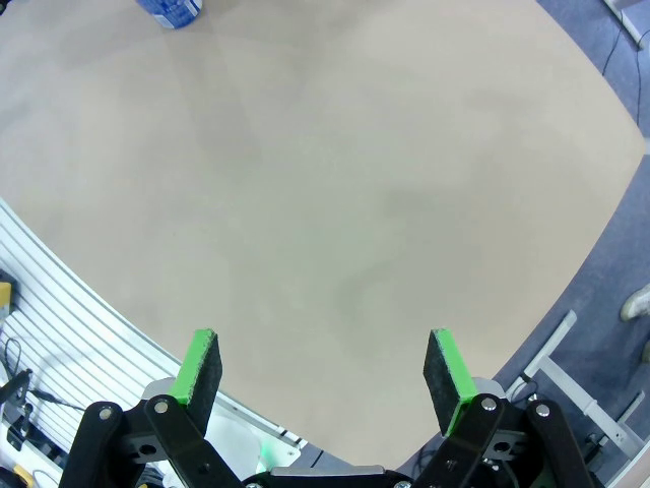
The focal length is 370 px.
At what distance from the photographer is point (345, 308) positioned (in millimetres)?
387

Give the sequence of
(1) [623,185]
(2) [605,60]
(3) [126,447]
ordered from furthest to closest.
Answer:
1. (2) [605,60]
2. (1) [623,185]
3. (3) [126,447]

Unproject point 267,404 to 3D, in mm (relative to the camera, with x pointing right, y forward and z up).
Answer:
(-70, 412, -184)

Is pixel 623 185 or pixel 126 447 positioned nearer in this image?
pixel 126 447

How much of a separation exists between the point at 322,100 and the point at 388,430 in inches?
15.55

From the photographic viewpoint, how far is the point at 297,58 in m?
0.34

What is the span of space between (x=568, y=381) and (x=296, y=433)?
1218mm

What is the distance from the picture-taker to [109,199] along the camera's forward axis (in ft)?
1.18

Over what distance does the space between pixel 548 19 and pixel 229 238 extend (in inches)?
18.10

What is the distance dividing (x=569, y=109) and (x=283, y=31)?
0.34 m

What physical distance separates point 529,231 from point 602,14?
1.64 m

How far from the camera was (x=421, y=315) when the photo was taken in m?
0.39

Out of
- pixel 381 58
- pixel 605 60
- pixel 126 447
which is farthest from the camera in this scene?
pixel 605 60

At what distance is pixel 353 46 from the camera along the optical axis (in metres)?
0.33

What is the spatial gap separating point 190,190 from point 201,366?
288 millimetres

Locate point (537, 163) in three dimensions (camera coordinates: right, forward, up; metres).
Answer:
(0.238, 0.358, 0.098)

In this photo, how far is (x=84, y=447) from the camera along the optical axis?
0.07 m

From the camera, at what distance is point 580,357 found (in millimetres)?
1367

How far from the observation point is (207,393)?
0.11 metres

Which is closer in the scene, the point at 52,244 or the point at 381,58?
the point at 381,58

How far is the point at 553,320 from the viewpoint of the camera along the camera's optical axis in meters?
1.32

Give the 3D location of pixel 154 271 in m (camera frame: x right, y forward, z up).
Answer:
(-0.189, 0.377, -0.023)
